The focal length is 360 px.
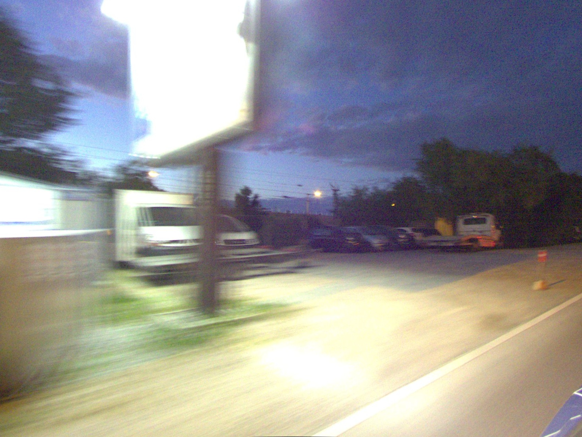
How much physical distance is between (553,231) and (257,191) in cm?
2973

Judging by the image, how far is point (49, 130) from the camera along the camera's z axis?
13013 mm

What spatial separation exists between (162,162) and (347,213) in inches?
765

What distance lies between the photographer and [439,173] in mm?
26537

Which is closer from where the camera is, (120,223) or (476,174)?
(120,223)

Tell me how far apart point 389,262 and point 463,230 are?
466 inches

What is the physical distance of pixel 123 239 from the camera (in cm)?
1178

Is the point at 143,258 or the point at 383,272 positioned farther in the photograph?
the point at 383,272

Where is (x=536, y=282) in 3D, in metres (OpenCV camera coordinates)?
(6.12, 1.54, 8.94)

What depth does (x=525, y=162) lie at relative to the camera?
24.1m

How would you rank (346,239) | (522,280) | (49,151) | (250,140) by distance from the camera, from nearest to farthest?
(250,140) → (522,280) → (49,151) → (346,239)

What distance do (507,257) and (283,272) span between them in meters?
10.9

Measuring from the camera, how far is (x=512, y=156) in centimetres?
2382

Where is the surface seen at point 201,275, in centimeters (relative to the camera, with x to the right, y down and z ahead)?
(-241, 149, 981)

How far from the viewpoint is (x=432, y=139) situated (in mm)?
27281

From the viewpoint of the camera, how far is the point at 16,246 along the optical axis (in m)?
3.21

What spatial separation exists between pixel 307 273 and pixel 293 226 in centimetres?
1172

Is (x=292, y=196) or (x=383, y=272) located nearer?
(x=383, y=272)

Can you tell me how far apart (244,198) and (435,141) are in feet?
78.8

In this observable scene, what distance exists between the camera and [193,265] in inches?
212

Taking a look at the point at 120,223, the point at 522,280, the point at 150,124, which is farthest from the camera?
the point at 120,223

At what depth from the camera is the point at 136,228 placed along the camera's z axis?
11.3 m

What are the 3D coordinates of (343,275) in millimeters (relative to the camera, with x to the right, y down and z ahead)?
(1487, 1535, 10160)
